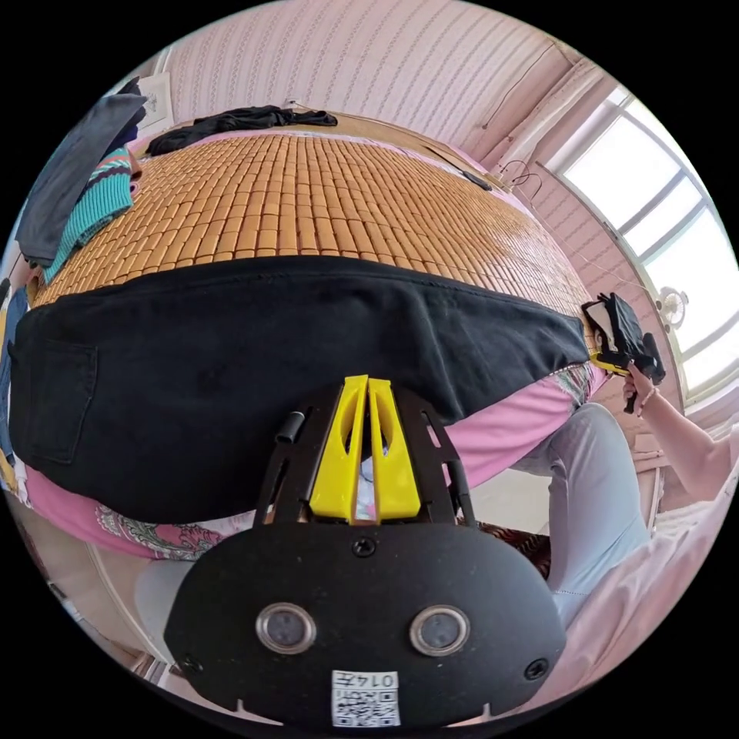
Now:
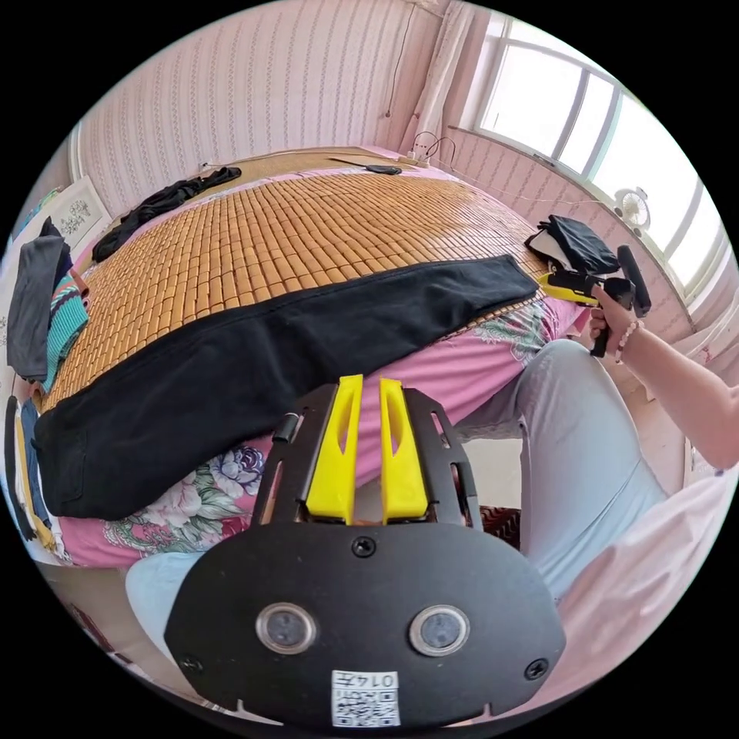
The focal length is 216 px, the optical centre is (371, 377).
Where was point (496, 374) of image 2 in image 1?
[559, 419]
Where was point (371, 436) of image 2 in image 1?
[494, 453]
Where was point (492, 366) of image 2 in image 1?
[559, 412]
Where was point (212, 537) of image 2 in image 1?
hidden
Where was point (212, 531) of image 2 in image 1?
hidden
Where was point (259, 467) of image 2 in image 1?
hidden
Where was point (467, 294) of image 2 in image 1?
[558, 346]
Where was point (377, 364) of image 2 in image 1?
[510, 388]
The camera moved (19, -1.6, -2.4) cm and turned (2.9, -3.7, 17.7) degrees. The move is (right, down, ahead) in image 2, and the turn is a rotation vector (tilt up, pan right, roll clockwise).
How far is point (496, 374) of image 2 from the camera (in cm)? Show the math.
Same point in image 1: (559, 419)
Lens distortion: too large to triangulate
Depth ≈ 32.2 cm
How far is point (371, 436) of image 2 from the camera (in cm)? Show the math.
Same point in image 1: (494, 453)
Lens distortion: too large to triangulate
Depth ≈ 24.4 cm
